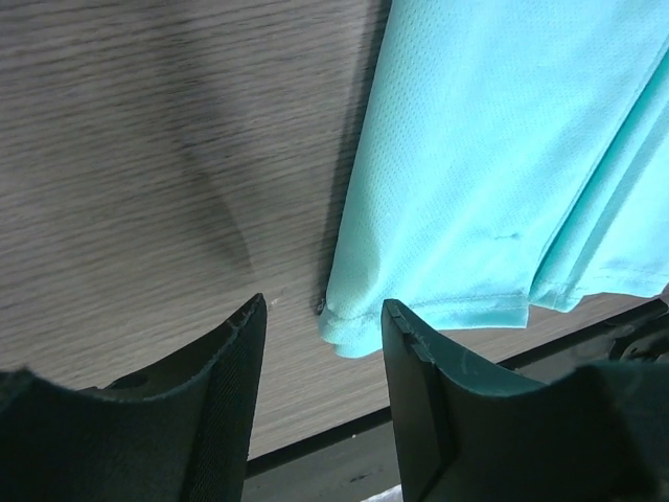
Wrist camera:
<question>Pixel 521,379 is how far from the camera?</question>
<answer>74mm.</answer>
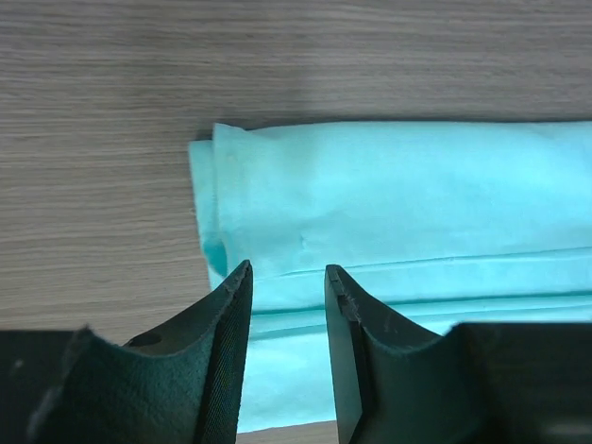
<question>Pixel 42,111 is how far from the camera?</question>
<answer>189mm.</answer>
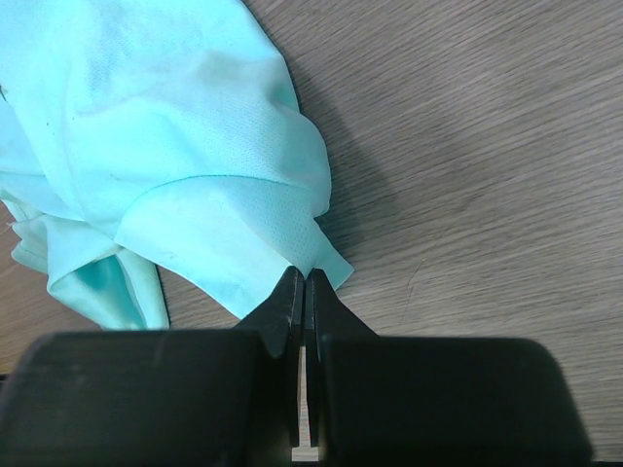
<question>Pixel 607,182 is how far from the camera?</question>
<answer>164mm.</answer>
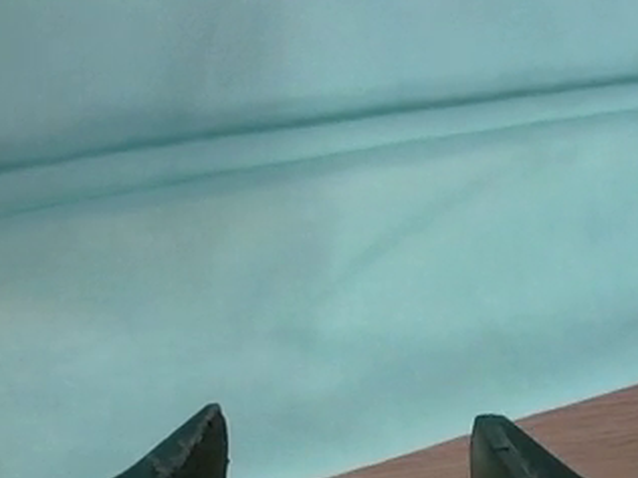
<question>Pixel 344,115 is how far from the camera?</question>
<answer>215mm.</answer>
